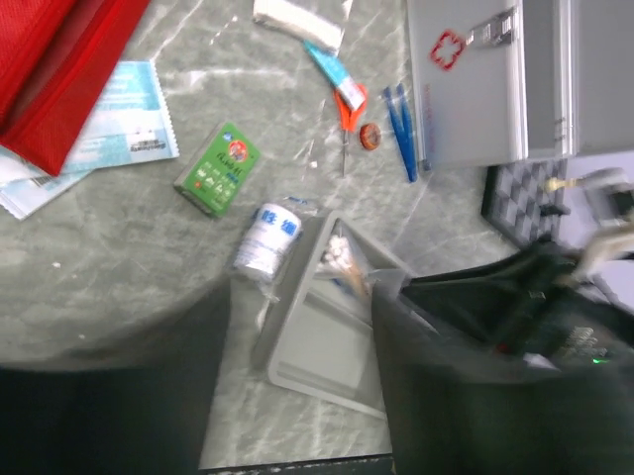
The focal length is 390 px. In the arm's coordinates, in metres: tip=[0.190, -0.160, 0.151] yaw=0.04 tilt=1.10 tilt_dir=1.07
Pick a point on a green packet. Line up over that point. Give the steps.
Green packet: pixel (216, 172)
Going straight down, the gripper lands at: (150, 263)
Gap right in the picture: about 0.035 m
Gap up in the picture: about 0.061 m
Picture right, in the arm's axes = (cos(yaw), sin(yaw)) = (cos(0.04), sin(0.04)) = (0.999, 0.040)
Picture up, in the arm's axes = (-sin(yaw), cos(yaw)) = (-0.040, 0.999)
Move = gap right * picture right + gap up * picture up = 0.035 * (0.999, 0.040) + 0.061 * (-0.040, 0.999) = (0.033, 0.062) m
New position = tip + move = (0.190, -0.160) + (0.033, 0.062) = (0.223, -0.098) m
Distance to move = sqrt(0.033^2 + 0.062^2) = 0.070 m
Lined up before the move (within 0.02 m)? 0.070 >= 0.02, so no
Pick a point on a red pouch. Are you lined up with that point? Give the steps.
Red pouch: pixel (62, 47)
Going straight down, the gripper lands at: (150, 263)
Gap right in the picture: about -0.057 m
Gap up in the picture: about 0.110 m
Picture right, in the arm's axes = (cos(yaw), sin(yaw)) = (cos(0.04), sin(0.04)) = (0.999, 0.040)
Picture up, in the arm's axes = (-sin(yaw), cos(yaw)) = (-0.040, 0.999)
Move = gap right * picture right + gap up * picture up = -0.057 * (0.999, 0.040) + 0.110 * (-0.040, 0.999) = (-0.061, 0.108) m
New position = tip + move = (0.190, -0.160) + (-0.061, 0.108) = (0.129, -0.052) m
Distance to move = sqrt((-0.061)^2 + 0.108^2) = 0.124 m
Lined up (within 0.02 m)? 0.124 >= 0.02, so no
